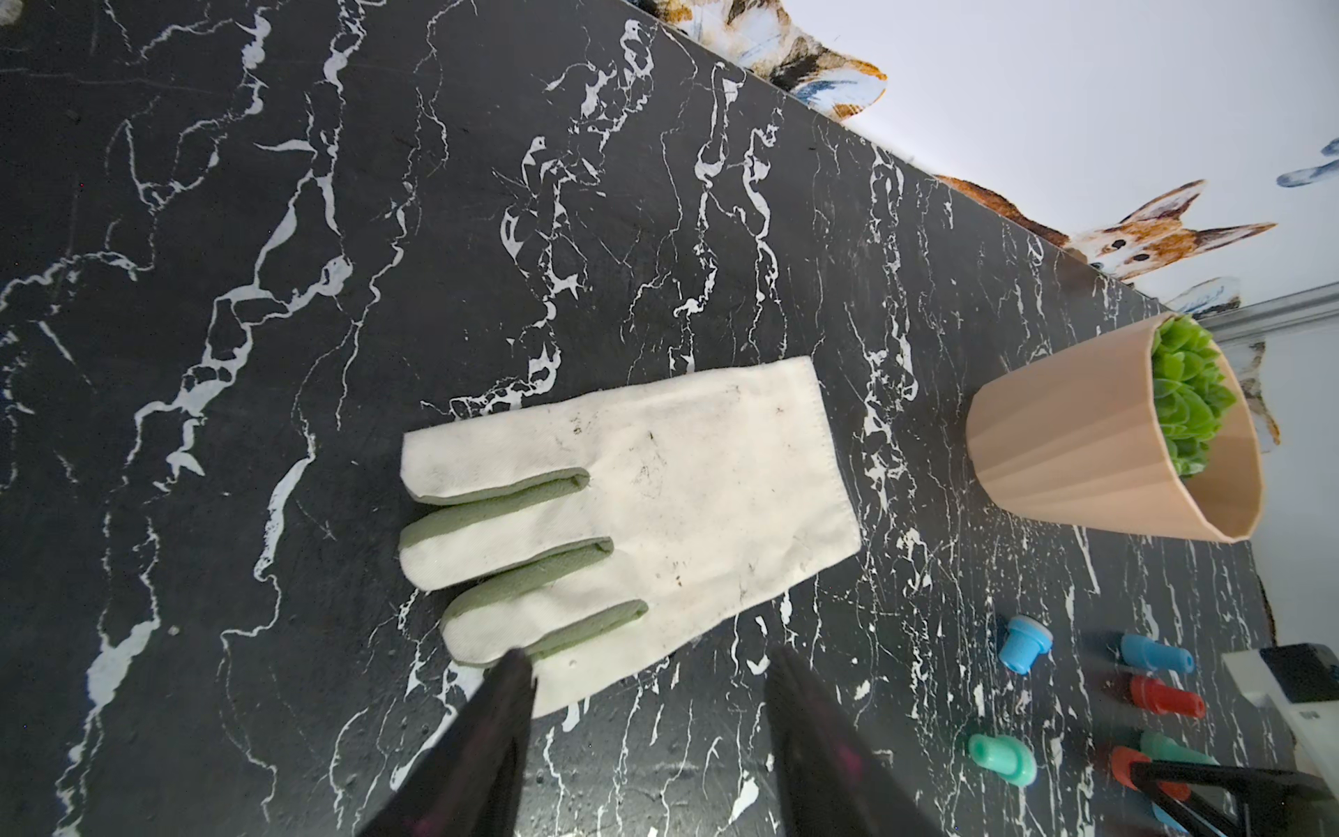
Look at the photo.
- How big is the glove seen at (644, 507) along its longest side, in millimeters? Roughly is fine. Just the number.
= 251
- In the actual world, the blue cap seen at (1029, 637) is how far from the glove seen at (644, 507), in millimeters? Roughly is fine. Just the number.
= 315
